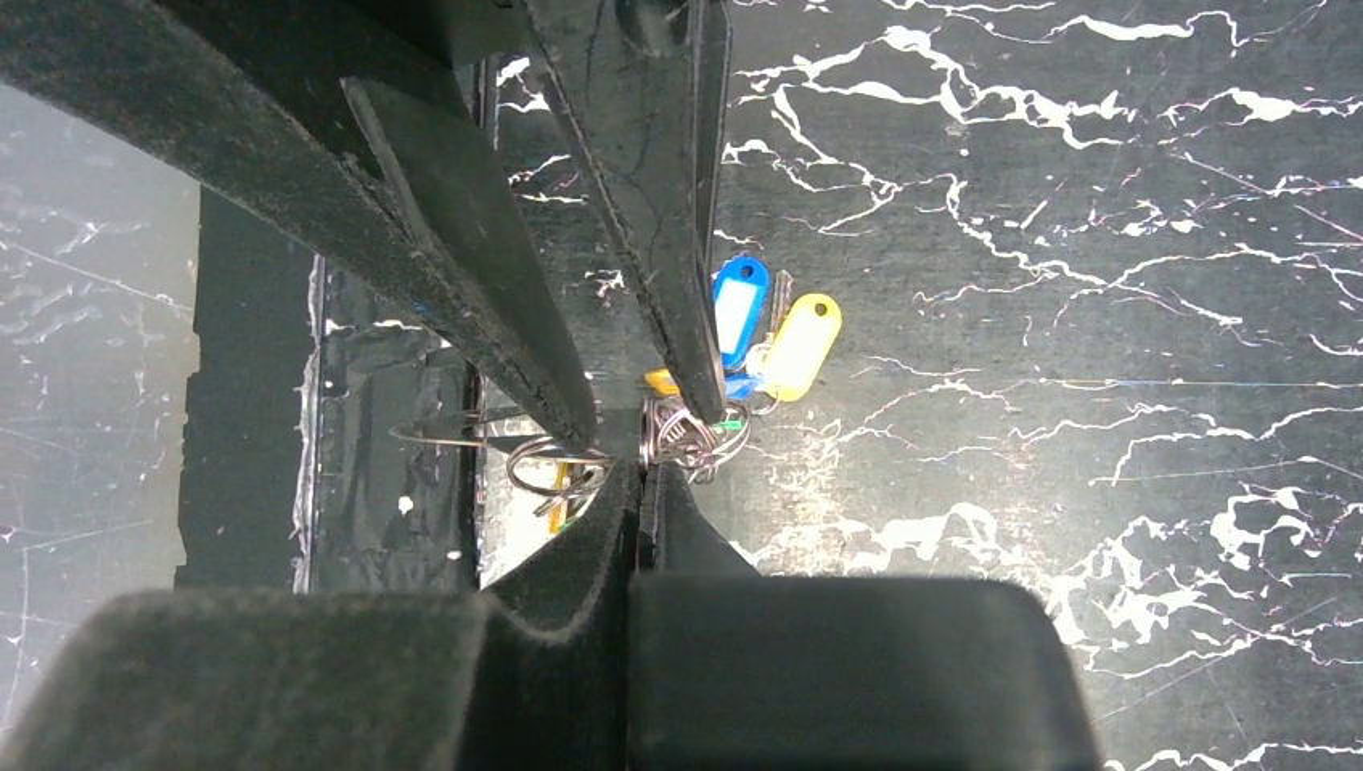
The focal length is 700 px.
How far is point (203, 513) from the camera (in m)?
0.290
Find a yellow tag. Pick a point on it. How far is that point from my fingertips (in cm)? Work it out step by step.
Where the fingertips would meet: pixel (645, 475), depth ≈ 14.9 cm
Yellow tag: pixel (807, 336), depth ≈ 29.6 cm
Forward = object depth − fingertip depth = 29.6 − 14.9 = 14.7 cm
Right of the fingertips ≈ 6.1 cm
Down from the fingertips ≈ -4.1 cm
Total distance = √(forward² + right² + down²) = √(14.7² + 6.1² + (-4.1)²) = 16.4 cm
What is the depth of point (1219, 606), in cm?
28.8
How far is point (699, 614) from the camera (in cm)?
3.3
